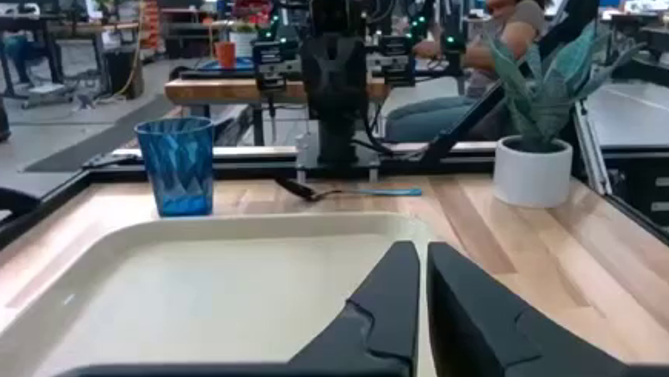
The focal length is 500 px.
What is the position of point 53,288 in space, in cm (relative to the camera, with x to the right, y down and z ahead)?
(-24.3, 8.7, 46.1)

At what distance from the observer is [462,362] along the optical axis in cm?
7.3

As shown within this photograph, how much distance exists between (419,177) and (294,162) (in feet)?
0.655

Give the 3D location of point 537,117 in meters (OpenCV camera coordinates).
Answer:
(0.263, -0.092, 0.619)

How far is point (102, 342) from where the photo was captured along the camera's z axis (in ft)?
1.345

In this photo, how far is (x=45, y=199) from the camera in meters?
0.665

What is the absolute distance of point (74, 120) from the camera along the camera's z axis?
462.9 centimetres

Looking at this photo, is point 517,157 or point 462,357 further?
point 517,157

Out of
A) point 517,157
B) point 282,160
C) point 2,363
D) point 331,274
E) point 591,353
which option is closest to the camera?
point 591,353

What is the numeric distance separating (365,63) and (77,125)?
450.6 centimetres

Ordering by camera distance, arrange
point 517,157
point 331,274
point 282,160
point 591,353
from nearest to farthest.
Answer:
1. point 591,353
2. point 331,274
3. point 517,157
4. point 282,160

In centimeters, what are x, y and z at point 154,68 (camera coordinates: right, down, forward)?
(-188.4, -127.1, 546.5)

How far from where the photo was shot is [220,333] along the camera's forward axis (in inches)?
16.25

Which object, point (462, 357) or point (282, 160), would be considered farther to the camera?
point (282, 160)

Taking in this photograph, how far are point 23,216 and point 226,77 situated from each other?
4.189ft

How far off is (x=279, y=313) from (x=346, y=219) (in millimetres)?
156

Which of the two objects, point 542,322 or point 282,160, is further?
point 282,160

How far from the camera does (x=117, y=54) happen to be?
5.118 meters

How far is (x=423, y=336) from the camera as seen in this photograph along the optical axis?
374 mm

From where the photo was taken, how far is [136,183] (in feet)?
2.492

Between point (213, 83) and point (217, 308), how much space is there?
140.3 cm

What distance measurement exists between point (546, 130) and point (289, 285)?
0.391m

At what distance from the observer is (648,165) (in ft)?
2.432
